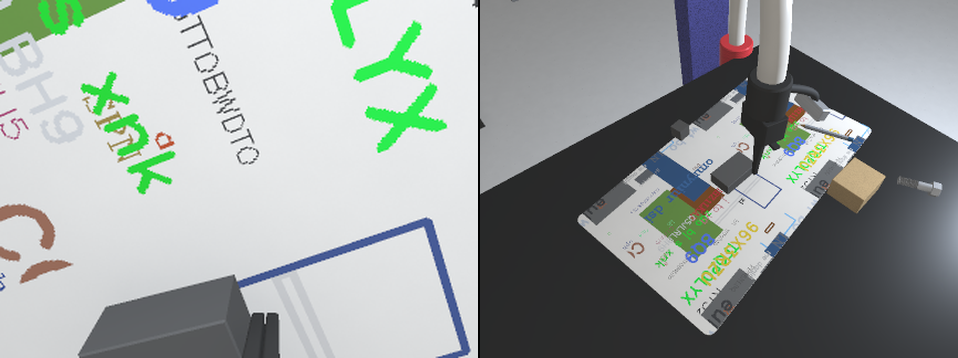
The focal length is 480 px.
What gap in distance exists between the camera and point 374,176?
0.458 feet

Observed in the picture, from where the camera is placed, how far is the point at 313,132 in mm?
137

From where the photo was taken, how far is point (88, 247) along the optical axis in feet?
0.516

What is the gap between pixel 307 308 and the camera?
15.8 centimetres

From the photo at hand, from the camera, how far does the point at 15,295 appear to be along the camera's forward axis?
16.6 cm

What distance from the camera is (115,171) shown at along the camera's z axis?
14.7cm

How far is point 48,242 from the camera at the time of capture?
0.158 metres

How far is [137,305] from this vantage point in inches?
6.22

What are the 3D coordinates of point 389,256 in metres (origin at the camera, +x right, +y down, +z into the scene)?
(0.049, 0.025, 0.148)

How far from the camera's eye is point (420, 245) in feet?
0.479

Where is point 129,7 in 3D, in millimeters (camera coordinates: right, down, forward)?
(-28, -44, 130)
